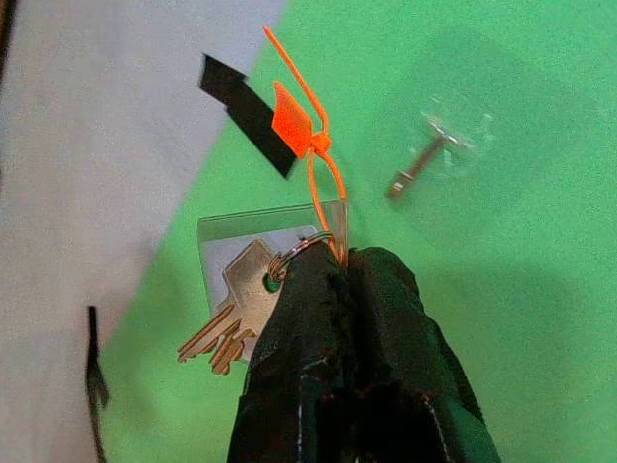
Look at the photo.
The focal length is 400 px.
camera depth of point (352, 197)	139 mm
farther from camera (point (97, 358) vs point (530, 394))	point (97, 358)
excess range of point (255, 17) relative to point (272, 354)	109 mm
point (434, 258) distance from lens	122 mm
depth at point (393, 358)	64 mm
